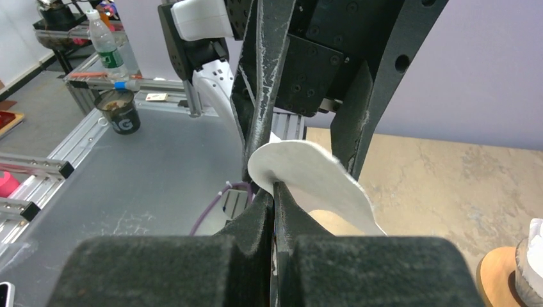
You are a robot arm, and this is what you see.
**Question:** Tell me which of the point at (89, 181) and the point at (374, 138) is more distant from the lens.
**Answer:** The point at (374, 138)

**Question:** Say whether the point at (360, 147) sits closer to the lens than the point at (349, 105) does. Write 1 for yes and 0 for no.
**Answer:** 1

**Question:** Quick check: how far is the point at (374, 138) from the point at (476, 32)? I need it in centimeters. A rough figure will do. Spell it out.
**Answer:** Thirty centimetres

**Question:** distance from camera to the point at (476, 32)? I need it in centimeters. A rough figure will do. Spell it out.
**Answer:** Fifty-five centimetres

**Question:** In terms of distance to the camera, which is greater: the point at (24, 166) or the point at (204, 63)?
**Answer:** The point at (24, 166)

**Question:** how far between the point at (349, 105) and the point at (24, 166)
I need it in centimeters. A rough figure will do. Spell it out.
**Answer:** Seventy-five centimetres

